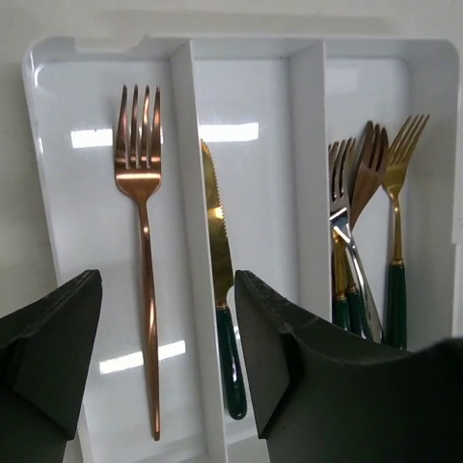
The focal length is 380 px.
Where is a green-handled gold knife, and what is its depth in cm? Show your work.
Location: (219, 241)
Endpoints: (208, 149), (237, 418)
Apparent span = sqrt((237 - 208)^2 + (418 - 149)^2) = 271 px
True span: about 18.1 cm
Depth = focal length * true span / apparent span = 380 * 18.1 / 271 = 25.4 cm
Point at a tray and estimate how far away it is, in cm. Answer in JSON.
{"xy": [268, 100], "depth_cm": 23.8}
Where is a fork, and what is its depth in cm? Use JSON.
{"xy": [137, 161], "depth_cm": 21.3}
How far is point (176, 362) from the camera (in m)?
0.245
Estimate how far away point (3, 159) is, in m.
0.197
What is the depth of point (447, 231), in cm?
26.2
